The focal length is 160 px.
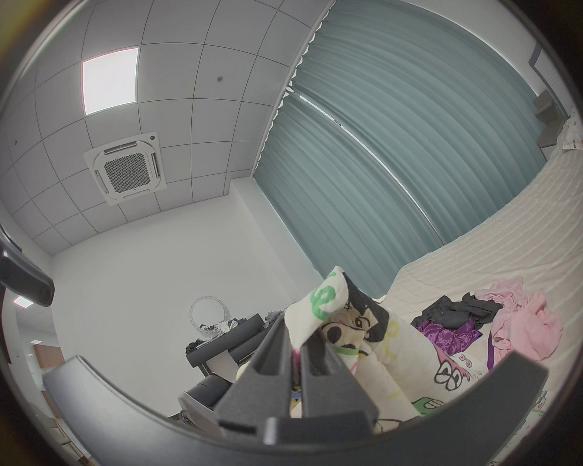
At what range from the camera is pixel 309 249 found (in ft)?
7.854

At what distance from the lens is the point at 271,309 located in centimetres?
220.8

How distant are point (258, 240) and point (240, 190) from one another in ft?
3.131

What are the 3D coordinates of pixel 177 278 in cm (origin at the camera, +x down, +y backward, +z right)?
(64.5, -187.3, -161.1)

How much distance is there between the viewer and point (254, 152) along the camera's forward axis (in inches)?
97.68

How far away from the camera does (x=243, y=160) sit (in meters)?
2.488

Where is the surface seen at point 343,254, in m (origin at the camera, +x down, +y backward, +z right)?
(0.270, -1.976, 0.681)

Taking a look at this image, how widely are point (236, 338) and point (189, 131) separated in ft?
8.295

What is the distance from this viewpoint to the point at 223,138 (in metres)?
1.900

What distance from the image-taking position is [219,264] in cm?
224.3

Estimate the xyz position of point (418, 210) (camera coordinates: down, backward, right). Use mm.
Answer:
(-207, -1155, 1134)

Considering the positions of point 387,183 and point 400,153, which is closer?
point 400,153

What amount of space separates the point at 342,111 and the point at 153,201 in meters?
2.874

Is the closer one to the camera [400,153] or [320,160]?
[400,153]

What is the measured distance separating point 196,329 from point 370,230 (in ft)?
8.063

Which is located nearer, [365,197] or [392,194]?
[392,194]

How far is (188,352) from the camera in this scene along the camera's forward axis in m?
1.317

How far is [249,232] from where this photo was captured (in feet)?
8.858

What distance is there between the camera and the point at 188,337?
1.565 metres

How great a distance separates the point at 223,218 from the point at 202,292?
131.2cm

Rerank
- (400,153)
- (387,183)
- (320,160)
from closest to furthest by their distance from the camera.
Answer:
(400,153) → (387,183) → (320,160)

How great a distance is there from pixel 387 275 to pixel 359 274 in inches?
14.39

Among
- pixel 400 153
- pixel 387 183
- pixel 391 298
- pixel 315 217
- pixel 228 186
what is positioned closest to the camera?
pixel 391 298
